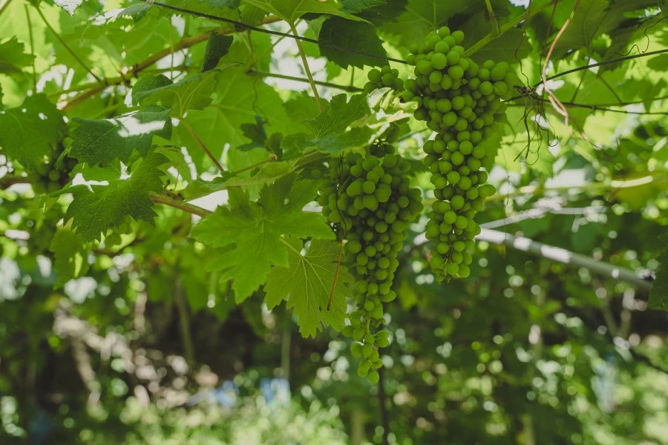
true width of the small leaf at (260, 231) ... 113 millimeters
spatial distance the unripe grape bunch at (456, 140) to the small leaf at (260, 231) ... 200 millimeters
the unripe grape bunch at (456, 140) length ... 221 millimeters
